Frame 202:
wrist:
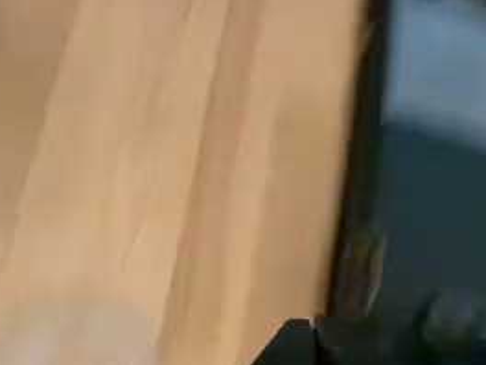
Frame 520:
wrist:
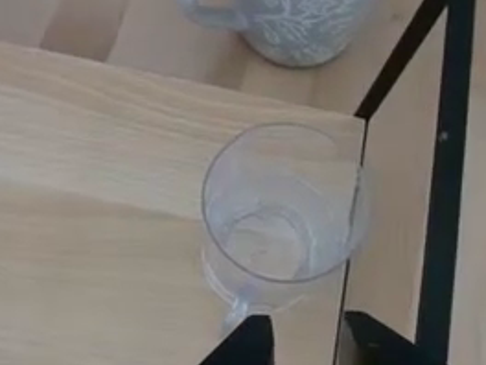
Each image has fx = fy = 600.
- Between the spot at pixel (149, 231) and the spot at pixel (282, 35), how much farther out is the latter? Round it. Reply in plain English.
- From the viewpoint, the spot at pixel (282, 35) is farther than the spot at pixel (149, 231) by approximately 7 centimeters.
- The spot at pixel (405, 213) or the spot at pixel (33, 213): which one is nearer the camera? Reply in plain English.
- Of the two, the spot at pixel (405, 213) and the spot at pixel (33, 213), the one nearest the camera is the spot at pixel (33, 213).
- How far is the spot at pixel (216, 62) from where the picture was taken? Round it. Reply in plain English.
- From where the picture was taken, the spot at pixel (216, 62) is about 43 centimeters away.
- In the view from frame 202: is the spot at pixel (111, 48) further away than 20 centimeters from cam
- Yes.
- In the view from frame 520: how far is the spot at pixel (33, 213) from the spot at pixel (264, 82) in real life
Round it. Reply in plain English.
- The distance of the spot at pixel (264, 82) from the spot at pixel (33, 213) is about 18 centimeters.
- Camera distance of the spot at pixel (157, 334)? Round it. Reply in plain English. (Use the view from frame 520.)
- The range from the camera to the spot at pixel (157, 334) is 30 centimeters.
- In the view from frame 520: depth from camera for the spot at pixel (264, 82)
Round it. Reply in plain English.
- The camera sees the spot at pixel (264, 82) at a depth of 43 centimeters.
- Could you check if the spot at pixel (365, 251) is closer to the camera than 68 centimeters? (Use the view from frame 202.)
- Yes.
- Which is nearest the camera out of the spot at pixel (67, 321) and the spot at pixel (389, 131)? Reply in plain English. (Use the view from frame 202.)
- Looking at the spot at pixel (67, 321) and the spot at pixel (389, 131), the camera sits closer to the spot at pixel (67, 321).
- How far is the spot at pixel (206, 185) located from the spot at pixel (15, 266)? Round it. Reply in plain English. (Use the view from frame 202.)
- Taking depth into account, the spot at pixel (206, 185) and the spot at pixel (15, 266) are 12 centimeters apart.
